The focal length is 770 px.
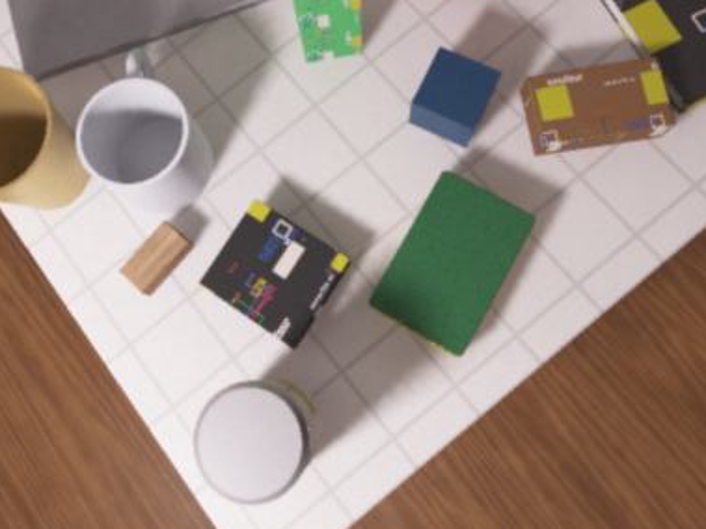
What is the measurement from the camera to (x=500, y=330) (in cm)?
56.9

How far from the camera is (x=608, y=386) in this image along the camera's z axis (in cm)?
129.9

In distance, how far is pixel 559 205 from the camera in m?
0.579

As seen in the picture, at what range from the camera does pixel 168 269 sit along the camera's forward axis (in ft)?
1.848

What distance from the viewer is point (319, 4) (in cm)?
50.1

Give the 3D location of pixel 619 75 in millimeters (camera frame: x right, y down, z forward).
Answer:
(186, -135, 557)

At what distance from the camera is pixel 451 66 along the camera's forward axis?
54.5 cm

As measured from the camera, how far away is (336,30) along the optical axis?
54.6cm

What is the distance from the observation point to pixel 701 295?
51.72 inches

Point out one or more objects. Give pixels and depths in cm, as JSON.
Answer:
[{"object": "cup", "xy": [2, 140], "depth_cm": 56.0}, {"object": "sponge", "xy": [451, 263], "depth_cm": 54.5}, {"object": "box", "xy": [597, 107], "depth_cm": 55.5}]

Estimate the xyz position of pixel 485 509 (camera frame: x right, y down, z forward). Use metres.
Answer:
(0.195, 0.366, 1.280)
